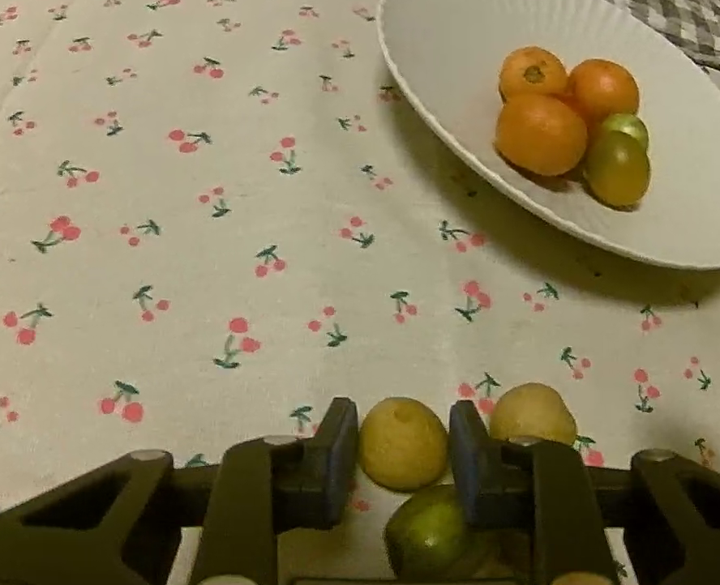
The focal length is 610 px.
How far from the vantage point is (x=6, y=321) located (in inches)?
6.87

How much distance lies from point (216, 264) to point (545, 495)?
0.15m

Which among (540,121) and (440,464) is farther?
(540,121)

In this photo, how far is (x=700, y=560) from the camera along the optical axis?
0.06 meters

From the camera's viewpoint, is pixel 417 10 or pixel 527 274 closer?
pixel 527 274

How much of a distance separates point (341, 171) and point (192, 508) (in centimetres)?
16.4

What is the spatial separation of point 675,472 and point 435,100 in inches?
7.60

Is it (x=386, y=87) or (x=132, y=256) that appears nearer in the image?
(x=132, y=256)

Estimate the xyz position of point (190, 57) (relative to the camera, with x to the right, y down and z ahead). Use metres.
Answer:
(-0.081, -0.109, 0.260)

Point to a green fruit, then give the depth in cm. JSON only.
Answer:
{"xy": [430, 531], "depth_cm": 14.6}

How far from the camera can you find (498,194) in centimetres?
25.4

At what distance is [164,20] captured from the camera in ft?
0.90

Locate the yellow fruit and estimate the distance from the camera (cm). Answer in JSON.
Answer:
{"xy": [402, 442], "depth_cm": 15.0}

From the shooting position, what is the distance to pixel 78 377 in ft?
0.56

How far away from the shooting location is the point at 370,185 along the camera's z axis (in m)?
0.24

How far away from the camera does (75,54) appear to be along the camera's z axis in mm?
247

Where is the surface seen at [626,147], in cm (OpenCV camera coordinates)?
(11.3, -6.2, 23.5)

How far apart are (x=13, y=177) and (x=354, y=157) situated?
0.456 feet

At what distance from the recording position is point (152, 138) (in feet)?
0.75

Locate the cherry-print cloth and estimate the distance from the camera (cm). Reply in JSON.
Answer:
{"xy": [88, 230], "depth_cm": 20.0}
